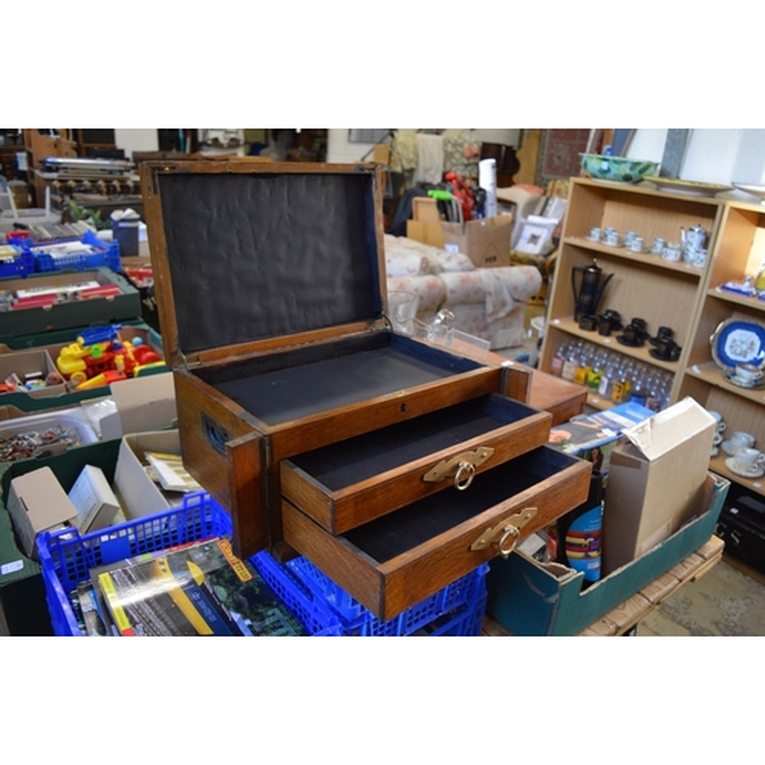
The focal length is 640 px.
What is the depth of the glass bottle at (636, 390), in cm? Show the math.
Edge pixels: (641, 372), (640, 405)
Physical size ≈ 15.5 cm
Size in pixels = √((641 - 640)² + (405 - 372)²) = 33 px
Depth = focal length × physical size / size in pixels = 640 × 15.5 / 33 = 300.6 cm
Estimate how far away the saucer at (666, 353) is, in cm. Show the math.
Edge pixels: (648, 351), (680, 351)
Physical size ≈ 13.8 cm
Size in pixels = 680 - 648 = 32 px
Depth = focal length × physical size / size in pixels = 640 × 13.8 / 32 = 276.0 cm
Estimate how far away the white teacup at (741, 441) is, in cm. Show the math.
Edge pixels: (727, 442), (755, 442)
Physical size ≈ 11.0 cm
Size in pixels = 755 - 727 = 28 px
Depth = focal length × physical size / size in pixels = 640 × 11.0 / 28 = 251.4 cm
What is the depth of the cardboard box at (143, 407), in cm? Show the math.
Edge pixels: (111, 397), (174, 387)
Physical size ≈ 17.6 cm
Size in pixels = √((174 - 111)² + (397 - 387)²) = 64 px
Depth = focal length × physical size / size in pixels = 640 × 17.6 / 64 = 176.0 cm
